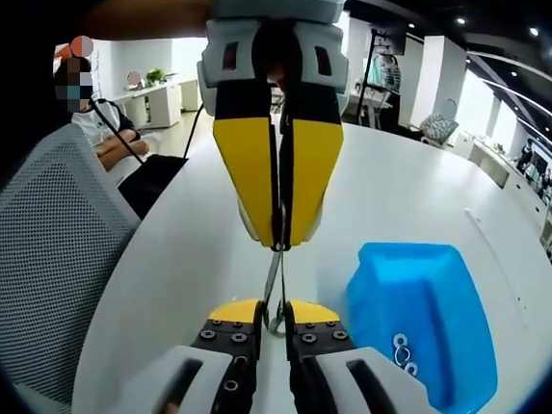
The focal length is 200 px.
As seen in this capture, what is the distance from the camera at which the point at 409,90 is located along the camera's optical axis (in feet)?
9.663

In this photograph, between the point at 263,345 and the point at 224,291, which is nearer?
the point at 263,345

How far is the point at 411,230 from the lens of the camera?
23.9 centimetres

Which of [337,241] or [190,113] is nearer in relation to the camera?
[337,241]

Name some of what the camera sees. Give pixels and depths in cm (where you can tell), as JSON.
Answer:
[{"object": "person", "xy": [112, 142], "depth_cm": 55.8}, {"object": "thin metal tweezers", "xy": [275, 264]}]

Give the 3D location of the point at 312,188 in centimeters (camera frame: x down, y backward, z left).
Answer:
(-0.7, -6.9, -1.3)

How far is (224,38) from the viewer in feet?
0.254

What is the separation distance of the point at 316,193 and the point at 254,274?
0.132 meters

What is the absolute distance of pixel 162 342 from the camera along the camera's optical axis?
115 millimetres

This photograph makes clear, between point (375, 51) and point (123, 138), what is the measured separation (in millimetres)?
1991

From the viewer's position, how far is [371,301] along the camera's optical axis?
118 millimetres

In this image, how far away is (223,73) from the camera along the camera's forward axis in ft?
0.239

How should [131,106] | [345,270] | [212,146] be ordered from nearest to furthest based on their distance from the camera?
1. [345,270]
2. [212,146]
3. [131,106]

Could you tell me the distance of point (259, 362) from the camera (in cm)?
11.6

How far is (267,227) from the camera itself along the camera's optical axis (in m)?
0.068

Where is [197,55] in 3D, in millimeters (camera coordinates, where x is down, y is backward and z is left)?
(-3192, -3160, 1653)

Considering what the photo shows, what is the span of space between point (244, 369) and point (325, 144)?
3.26 inches

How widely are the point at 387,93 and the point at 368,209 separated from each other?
6.861ft
